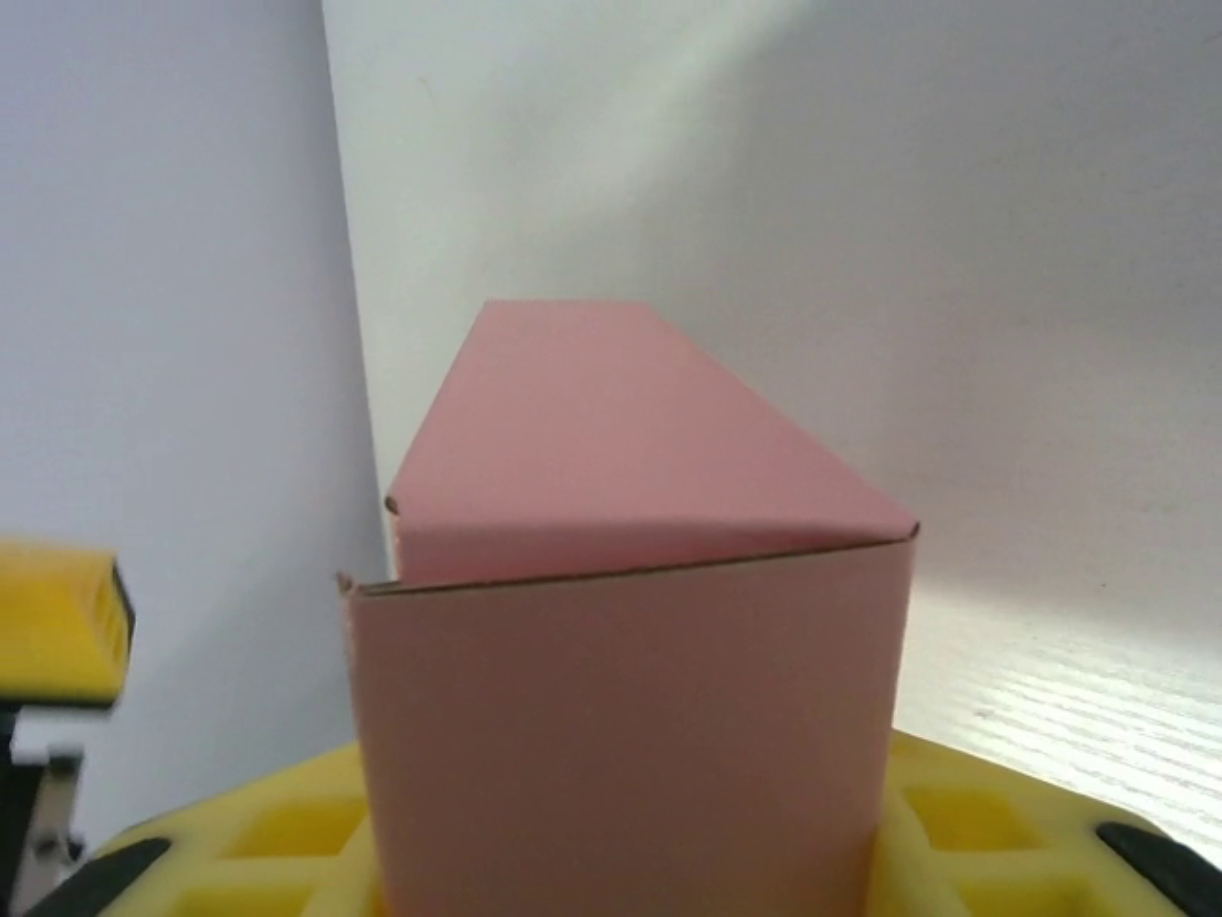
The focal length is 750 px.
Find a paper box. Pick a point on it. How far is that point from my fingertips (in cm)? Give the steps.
Where the fingertips would meet: pixel (622, 741), depth ≈ 9.4 cm
Paper box: pixel (625, 667), depth ≈ 5.4 cm
Ahead = object depth - fingertip depth = 5.4 - 9.4 = -4.0 cm
Right of the fingertips ≈ 0.0 cm
Down from the fingertips ≈ -2.0 cm
Straight-line distance = √(ahead² + right² + down²) = √((-4.0)² + 0.0² + (-2.0)²) = 4.5 cm
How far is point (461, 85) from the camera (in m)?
0.402
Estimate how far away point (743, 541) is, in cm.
5.5
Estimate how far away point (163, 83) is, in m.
0.567
